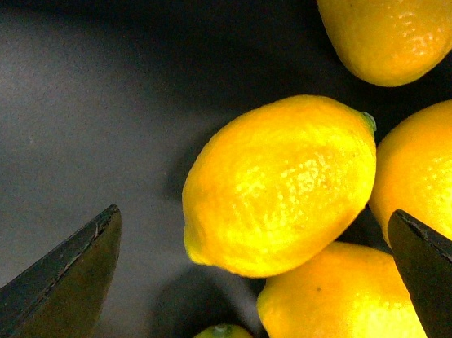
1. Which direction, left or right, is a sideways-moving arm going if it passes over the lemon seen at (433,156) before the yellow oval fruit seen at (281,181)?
Left
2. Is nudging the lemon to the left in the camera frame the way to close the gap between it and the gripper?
Yes
